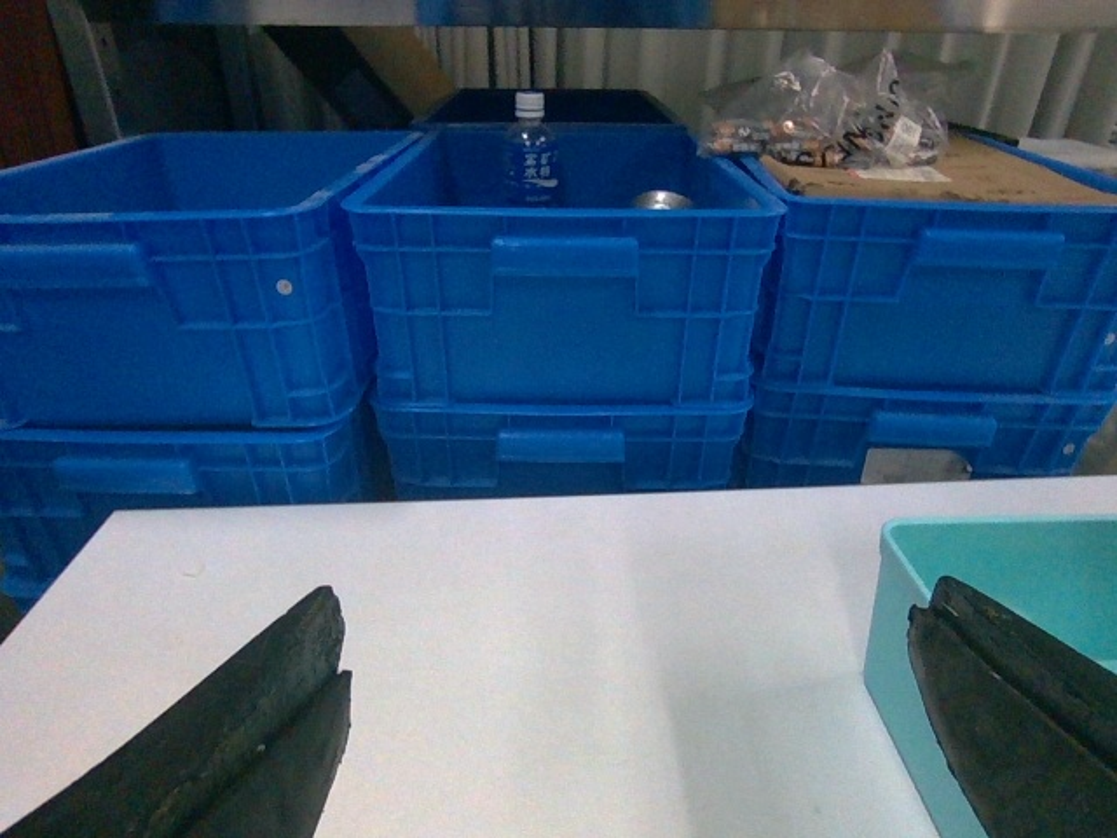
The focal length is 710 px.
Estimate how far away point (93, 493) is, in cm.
55.0
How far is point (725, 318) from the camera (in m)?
0.538
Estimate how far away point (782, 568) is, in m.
0.486
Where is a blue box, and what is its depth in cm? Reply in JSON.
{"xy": [901, 295], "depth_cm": 56.5}
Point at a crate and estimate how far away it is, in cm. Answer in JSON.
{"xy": [596, 301], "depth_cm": 52.5}
